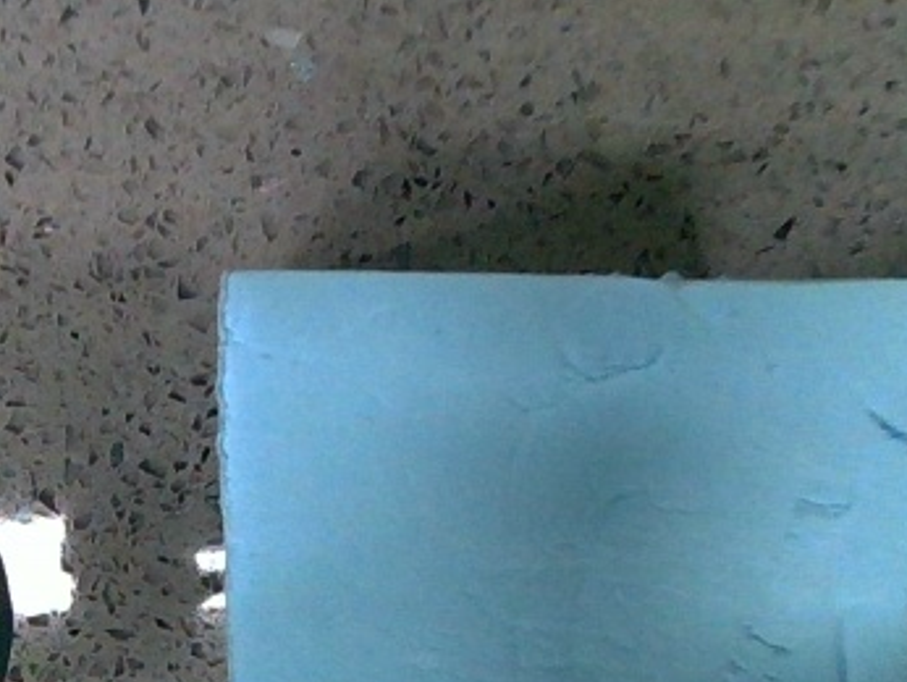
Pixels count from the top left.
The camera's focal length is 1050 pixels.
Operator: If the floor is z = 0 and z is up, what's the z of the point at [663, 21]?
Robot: Its height is 0.000 m.
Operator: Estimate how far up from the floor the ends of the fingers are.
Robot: The tips are 0.037 m up.
